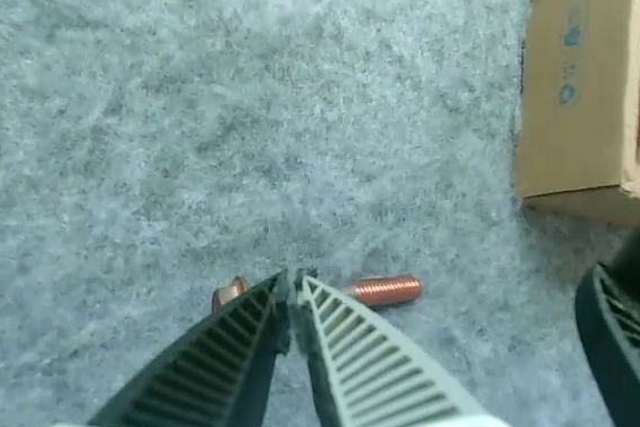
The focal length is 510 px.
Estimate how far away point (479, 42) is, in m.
0.215
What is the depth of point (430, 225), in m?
0.196
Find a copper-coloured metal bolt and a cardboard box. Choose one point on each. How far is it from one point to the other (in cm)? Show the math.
Copper-coloured metal bolt: at (372, 292), depth ≈ 17.7 cm
Cardboard box: at (580, 161), depth ≈ 17.8 cm
Offset in the image plane ≈ 8.5 cm
Depth offset = 17.8 − 17.7 = 0.1 cm
Distance = √(offset in the image plane² + depth offset²) = √(8.5² + 0.1²) = 8.5 cm
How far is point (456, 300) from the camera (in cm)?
19.6
